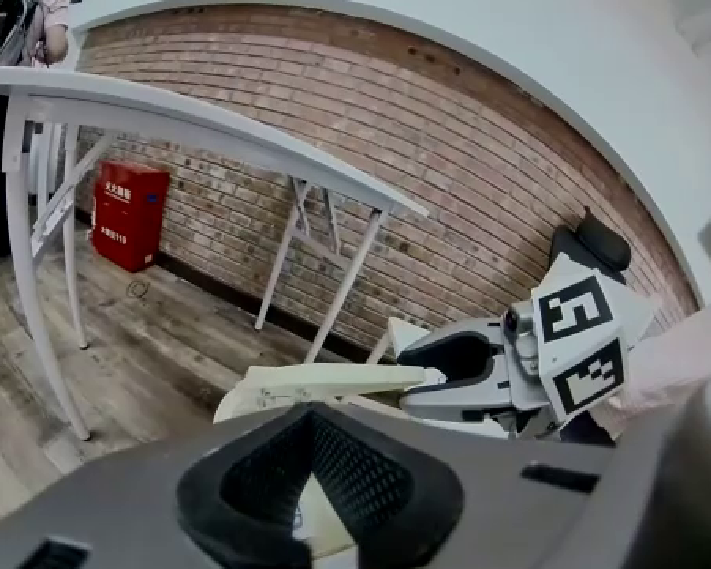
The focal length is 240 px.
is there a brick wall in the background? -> yes, there's a brick wall behind the tables.
From where this photo was taken, how far away is the spot at pixel 383,71? No need to be exact. -> Around 0.77 m
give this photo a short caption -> two grippers by a brick wall
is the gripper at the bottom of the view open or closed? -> it looks open, with a gap between its dark fingers.
How far is the red box located at 123,215 from where the picture was taken? No need to be exact. -> Around 0.78 m
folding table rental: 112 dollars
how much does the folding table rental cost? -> 112 dollars
In three-dimensional space, how far apart are the spot at pixel 398,257 and the red box located at 123,215? No need to be exact. -> Around 1.32 m
